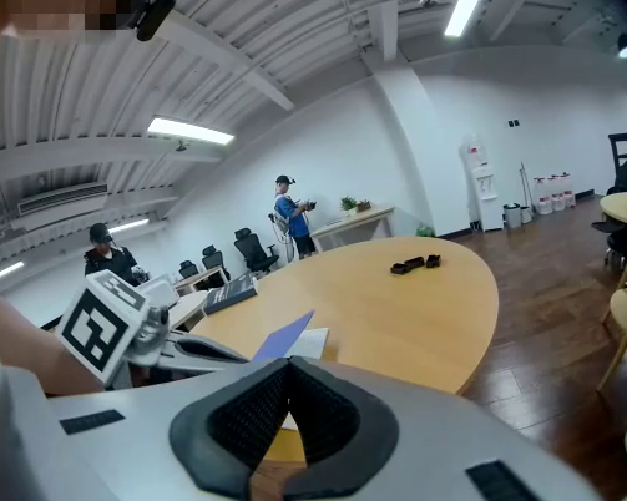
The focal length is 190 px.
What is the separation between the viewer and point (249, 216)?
357.8 cm

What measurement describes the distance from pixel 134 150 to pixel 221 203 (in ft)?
6.728

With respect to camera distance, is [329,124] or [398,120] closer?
[398,120]

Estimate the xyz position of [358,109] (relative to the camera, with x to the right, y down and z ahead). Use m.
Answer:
(0.710, -2.112, 2.474)

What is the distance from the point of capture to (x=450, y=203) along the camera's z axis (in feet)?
7.686

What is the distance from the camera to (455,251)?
498mm

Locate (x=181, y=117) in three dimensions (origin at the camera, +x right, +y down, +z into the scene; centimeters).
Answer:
(-180.0, -193.7, 199.0)

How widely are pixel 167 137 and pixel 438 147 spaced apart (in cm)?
389.0

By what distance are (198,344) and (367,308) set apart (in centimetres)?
33.7

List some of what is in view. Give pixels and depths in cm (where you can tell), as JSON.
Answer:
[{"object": "white pages", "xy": [312, 347], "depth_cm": 32.9}, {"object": "cover", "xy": [283, 337]}]

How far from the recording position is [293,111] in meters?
2.678

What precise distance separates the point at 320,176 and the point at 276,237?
55.05 inches

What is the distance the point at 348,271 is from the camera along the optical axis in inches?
26.42

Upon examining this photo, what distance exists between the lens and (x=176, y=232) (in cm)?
433.4

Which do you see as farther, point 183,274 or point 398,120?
point 183,274

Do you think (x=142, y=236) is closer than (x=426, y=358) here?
No

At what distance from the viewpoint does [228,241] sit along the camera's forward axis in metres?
3.922

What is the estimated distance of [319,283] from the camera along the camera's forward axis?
648 mm
